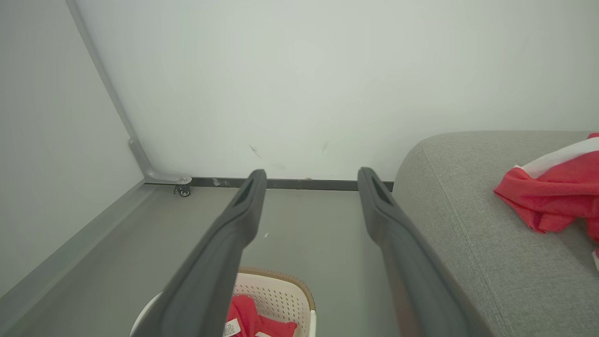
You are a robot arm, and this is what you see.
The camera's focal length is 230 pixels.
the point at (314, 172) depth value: 817 millimetres
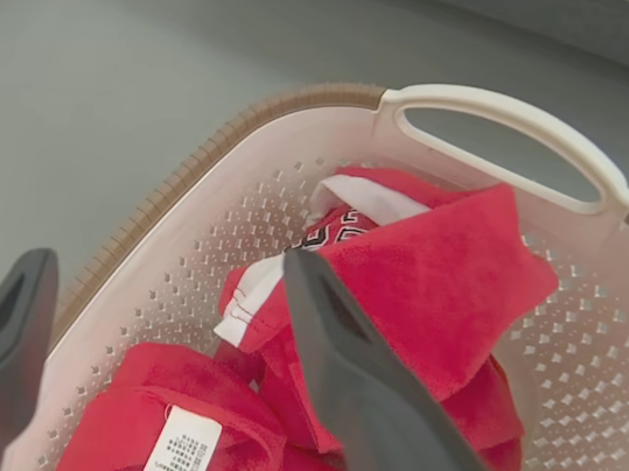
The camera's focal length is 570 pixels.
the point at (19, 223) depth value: 433 millimetres
